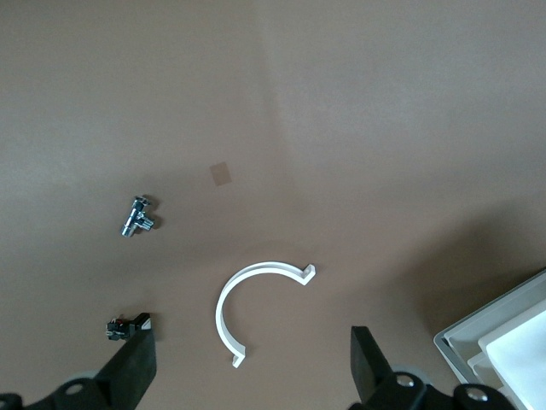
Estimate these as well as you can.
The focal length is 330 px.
Prompt: For the log: distance between the surface at (368,237) and the surface at (108,168)?
1. 38.5 centimetres
2. 54.6 centimetres
Response: 1

Prompt: Please determine how far apart the surface at (267,15) and the surface at (289,336) are.
1. 81.9 centimetres
2. 46.4 centimetres
3. 14.9 centimetres
4. 26.3 centimetres
Response: 2

Prompt: How far is the surface at (249,96) away from the surface at (377,139)?
1. 18.8 centimetres
2. 36.4 centimetres
3. 9.7 centimetres
4. 70.4 centimetres
Response: 1

Prompt: At what distance from the camera does the surface at (108,168) appear?
1. 29.3 centimetres
2. 45.6 centimetres
3. 18.8 centimetres
4. 70.9 centimetres
Response: 2

Prompt: I'd like the distance from the camera to the surface at (136,146).
1. 21.1 centimetres
2. 45.2 centimetres
Response: 2

Prompt: depth of the surface at (249,96)
1. 44.5 centimetres
2. 21.6 centimetres
Response: 1

Prompt: Estimate depth: the surface at (377,139).
1. 31.7 centimetres
2. 46.6 centimetres
3. 68.7 centimetres
Response: 2

